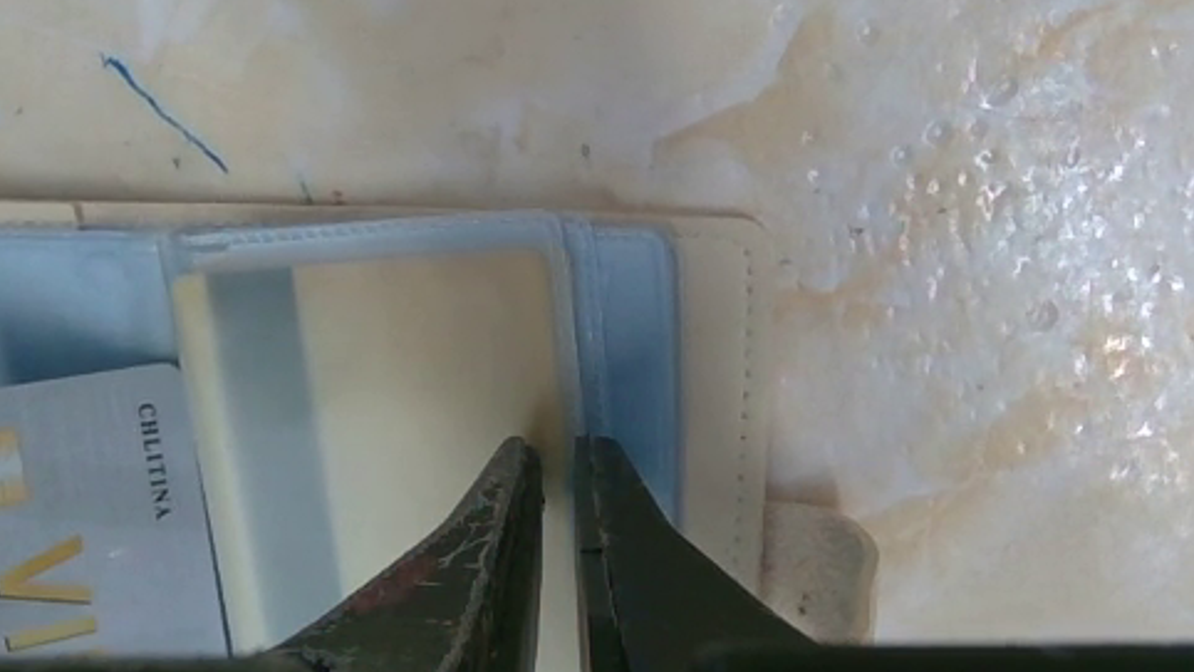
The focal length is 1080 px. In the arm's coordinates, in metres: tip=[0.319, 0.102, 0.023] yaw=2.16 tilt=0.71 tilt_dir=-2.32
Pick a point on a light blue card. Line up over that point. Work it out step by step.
Light blue card: at (13, 502)
Going straight down, the gripper lands at: (567, 448)
Offset right in the image ≈ -0.074 m
Offset up in the image ≈ -0.007 m
Image right, in the arm's axes = (cos(yaw), sin(yaw)) = (cos(2.16), sin(2.16)) = (-0.556, 0.831)
Image up, in the arm's axes = (-sin(yaw), cos(yaw)) = (-0.831, -0.556)
Move = offset right × image right + offset up × image up = -0.074 × (-0.556, 0.831) + (-0.007) × (-0.831, -0.556) = (0.047, -0.058) m
Target = tip + move = (0.319, 0.102) + (0.047, -0.058) = (0.366, 0.044) m
Length of the move = √(0.047² + (-0.058)²) = 0.075 m
Lined up before moving (within 0.02 m)? 0.075 ≥ 0.02, so no
